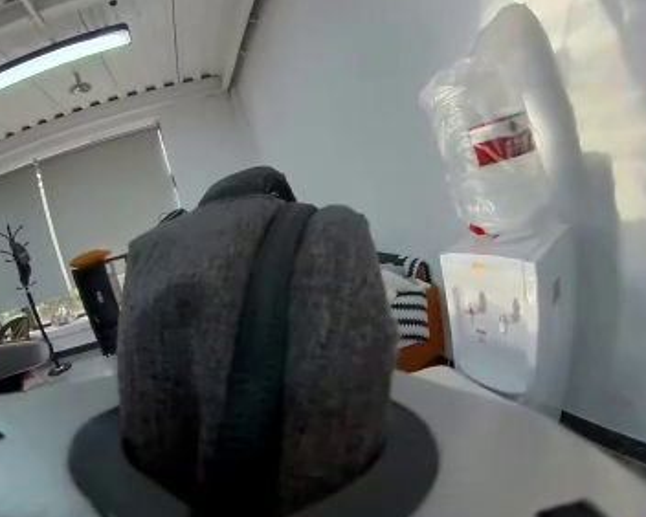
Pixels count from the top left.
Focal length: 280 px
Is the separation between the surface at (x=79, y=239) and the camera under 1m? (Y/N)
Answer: N
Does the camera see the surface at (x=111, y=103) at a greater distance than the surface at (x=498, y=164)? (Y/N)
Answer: Y
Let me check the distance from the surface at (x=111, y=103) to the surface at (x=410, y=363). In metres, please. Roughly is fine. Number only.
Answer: 3.7
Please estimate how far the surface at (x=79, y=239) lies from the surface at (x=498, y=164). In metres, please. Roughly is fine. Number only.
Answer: 3.8
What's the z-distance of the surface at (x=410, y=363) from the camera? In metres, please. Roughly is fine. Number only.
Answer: 1.2
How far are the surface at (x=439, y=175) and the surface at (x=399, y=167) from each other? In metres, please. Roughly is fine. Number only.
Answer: 0.2
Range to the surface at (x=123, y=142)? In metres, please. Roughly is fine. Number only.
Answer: 2.6
